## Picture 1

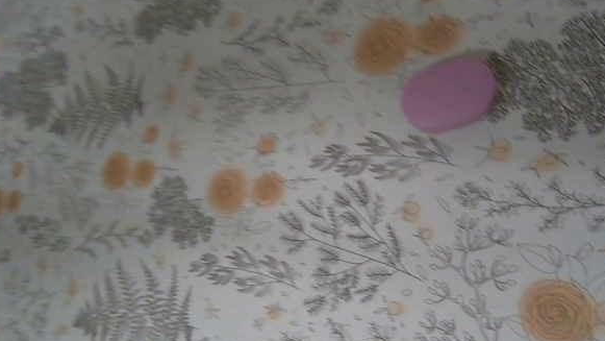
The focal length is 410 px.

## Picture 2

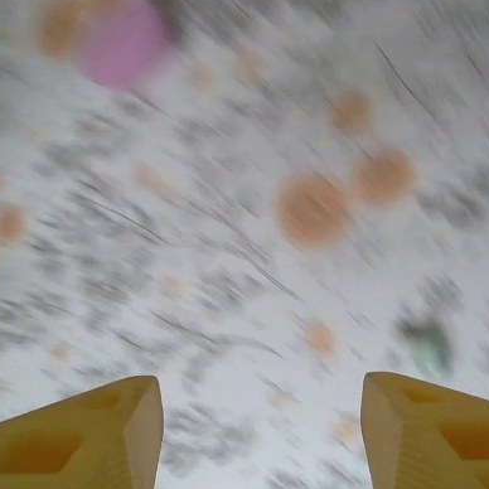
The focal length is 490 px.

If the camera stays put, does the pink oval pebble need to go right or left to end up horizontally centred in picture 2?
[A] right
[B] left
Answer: A
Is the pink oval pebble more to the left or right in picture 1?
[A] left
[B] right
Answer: B
